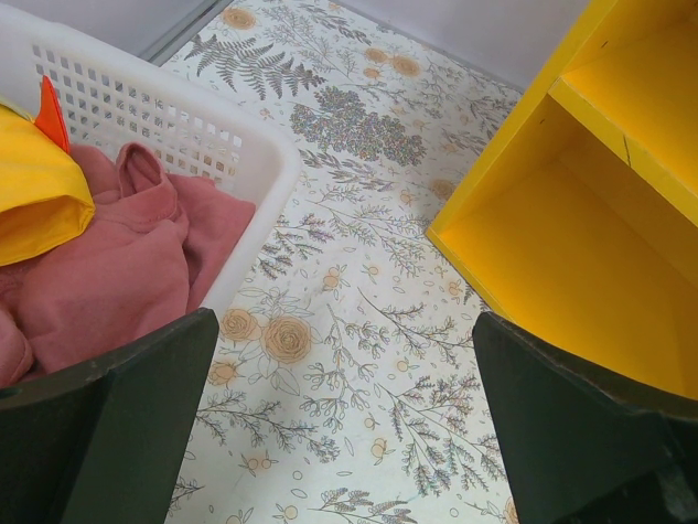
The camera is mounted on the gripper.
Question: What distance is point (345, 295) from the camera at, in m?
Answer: 0.372

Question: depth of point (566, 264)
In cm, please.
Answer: 43.7

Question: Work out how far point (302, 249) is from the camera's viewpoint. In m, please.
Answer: 0.384

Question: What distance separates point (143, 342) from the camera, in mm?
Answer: 110

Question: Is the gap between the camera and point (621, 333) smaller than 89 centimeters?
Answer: Yes

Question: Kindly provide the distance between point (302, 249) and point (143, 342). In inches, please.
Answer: 10.9

